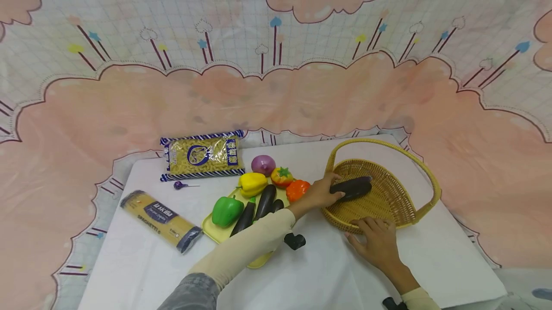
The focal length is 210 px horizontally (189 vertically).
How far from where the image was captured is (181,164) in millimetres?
679

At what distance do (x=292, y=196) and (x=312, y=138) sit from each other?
297mm

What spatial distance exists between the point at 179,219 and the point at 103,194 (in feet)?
0.838

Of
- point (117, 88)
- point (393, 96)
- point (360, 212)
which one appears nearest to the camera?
point (117, 88)

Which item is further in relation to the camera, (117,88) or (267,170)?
(267,170)

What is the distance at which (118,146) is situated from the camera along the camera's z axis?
0.649 meters

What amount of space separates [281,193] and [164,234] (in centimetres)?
34.2

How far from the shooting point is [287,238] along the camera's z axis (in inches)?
16.72

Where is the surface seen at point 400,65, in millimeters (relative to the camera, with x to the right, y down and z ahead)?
(343, -285, 593)

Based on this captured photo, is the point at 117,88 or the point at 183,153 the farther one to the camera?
the point at 183,153

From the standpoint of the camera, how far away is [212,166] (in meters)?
0.679

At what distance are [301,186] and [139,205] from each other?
1.554 ft

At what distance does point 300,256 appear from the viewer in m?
0.538

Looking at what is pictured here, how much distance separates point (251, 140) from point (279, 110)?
0.170 meters

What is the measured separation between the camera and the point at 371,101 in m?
0.686

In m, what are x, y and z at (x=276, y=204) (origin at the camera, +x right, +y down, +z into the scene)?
(-0.014, 0.160, 0.610)

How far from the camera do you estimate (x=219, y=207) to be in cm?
56.3

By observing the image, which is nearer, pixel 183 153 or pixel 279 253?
pixel 279 253

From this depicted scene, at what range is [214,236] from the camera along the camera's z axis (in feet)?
1.879

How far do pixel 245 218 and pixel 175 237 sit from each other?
7.27 inches

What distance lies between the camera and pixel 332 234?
0.567 meters

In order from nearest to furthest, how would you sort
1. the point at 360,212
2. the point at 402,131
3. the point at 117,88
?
1. the point at 117,88
2. the point at 360,212
3. the point at 402,131

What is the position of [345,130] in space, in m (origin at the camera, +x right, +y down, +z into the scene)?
(0.241, -0.106, 0.782)
